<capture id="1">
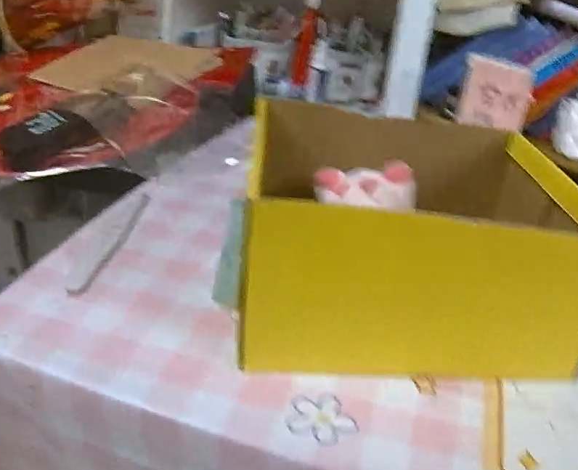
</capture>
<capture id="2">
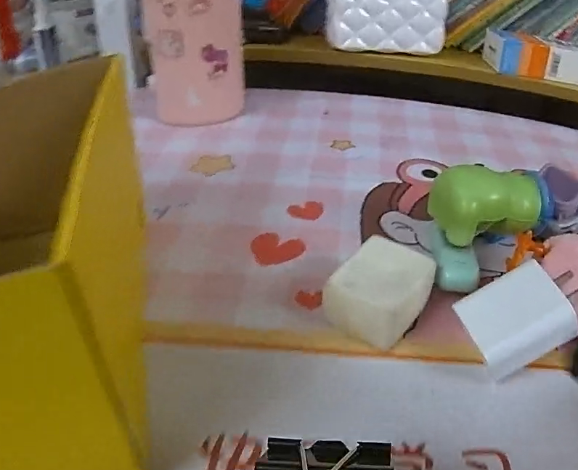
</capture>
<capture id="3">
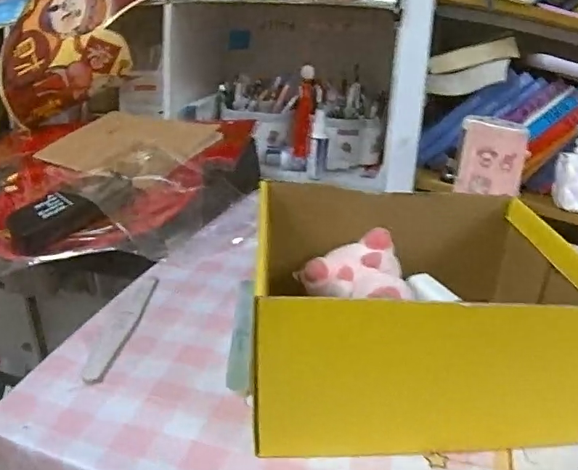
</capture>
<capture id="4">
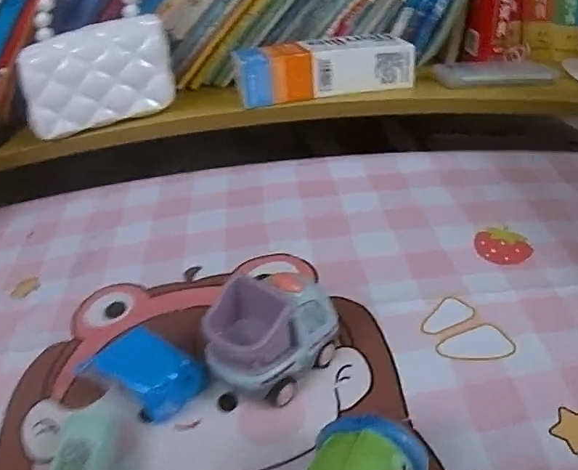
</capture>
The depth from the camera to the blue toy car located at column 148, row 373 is 8.9 inches.
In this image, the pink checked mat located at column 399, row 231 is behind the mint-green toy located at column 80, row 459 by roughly 5.9 inches.
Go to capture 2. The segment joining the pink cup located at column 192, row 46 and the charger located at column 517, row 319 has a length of 14.0 inches.
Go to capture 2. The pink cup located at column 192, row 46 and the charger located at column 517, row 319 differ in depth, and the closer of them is the charger.
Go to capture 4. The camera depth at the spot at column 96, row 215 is 15.7 inches.
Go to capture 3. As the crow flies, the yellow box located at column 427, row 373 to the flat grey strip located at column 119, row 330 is 11.0 inches.
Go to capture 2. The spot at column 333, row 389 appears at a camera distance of 9.8 inches.
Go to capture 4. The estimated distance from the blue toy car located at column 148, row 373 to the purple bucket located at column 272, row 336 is 2.3 inches.
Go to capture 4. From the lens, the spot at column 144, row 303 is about 11.9 inches away.
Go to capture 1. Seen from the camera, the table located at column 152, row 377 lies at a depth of 12.5 inches.
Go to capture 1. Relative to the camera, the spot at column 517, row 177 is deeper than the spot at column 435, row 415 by 6.0 inches.
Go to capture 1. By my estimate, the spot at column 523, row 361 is 13.2 inches from the camera.
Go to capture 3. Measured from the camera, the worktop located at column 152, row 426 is 13.7 inches away.
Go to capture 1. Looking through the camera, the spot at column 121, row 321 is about 14.4 inches away.
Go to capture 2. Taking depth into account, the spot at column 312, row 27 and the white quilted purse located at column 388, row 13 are 4.1 inches apart.
